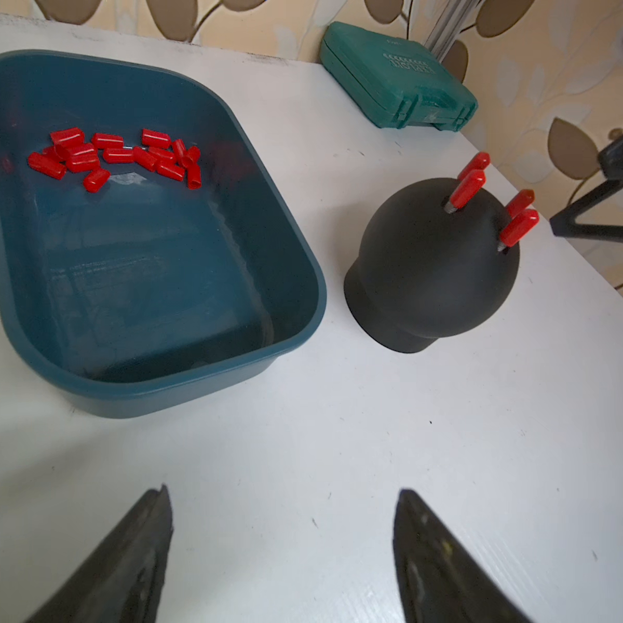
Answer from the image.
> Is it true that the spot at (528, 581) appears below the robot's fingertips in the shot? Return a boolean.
True.
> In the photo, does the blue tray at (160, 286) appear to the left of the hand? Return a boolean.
true
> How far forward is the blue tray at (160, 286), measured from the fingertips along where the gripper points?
The axial distance from the jaws to the blue tray at (160, 286) is 16.8 centimeters.
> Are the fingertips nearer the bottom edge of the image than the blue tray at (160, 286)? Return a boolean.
True.
